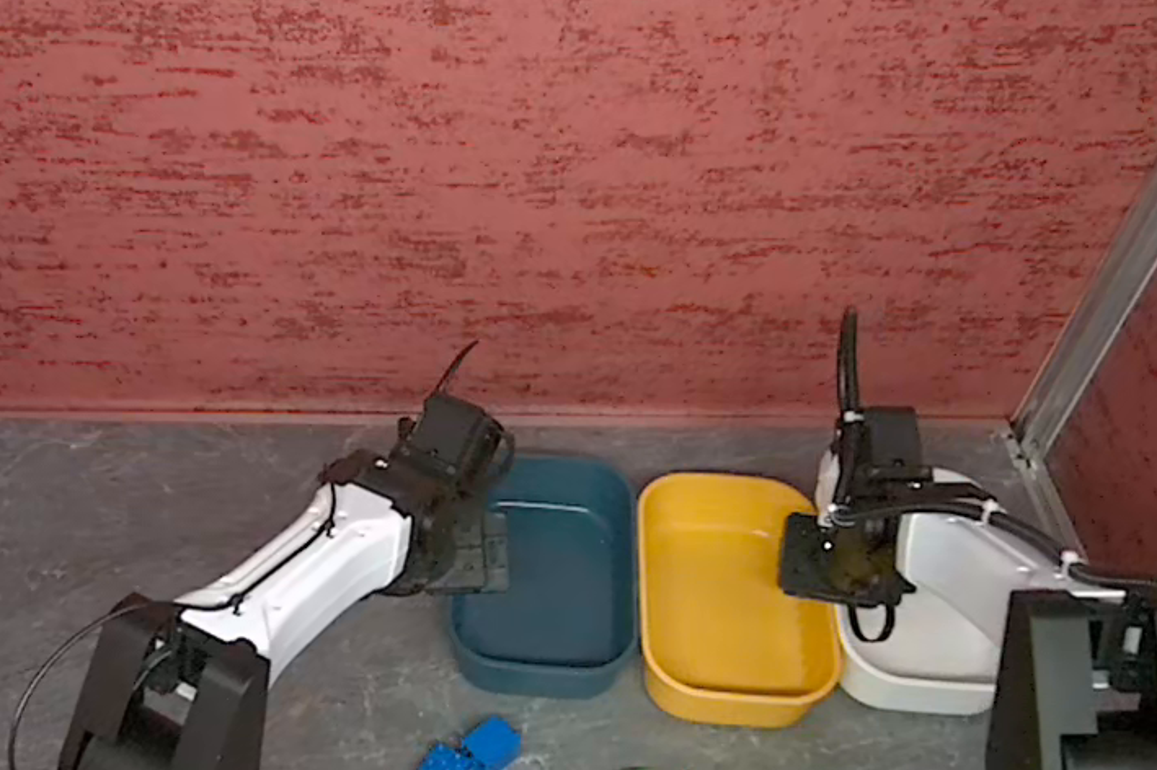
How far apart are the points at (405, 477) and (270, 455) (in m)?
0.449
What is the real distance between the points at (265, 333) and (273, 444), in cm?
11.4
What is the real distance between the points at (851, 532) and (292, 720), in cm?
48.0
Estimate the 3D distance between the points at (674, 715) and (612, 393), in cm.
39.0
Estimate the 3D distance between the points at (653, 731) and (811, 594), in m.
0.176
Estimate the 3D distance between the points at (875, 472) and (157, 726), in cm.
55.6
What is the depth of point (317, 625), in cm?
70.8
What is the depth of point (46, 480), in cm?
119.7
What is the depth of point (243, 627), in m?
0.639
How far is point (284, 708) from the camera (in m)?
1.025
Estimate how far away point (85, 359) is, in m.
1.220
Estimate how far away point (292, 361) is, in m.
1.218
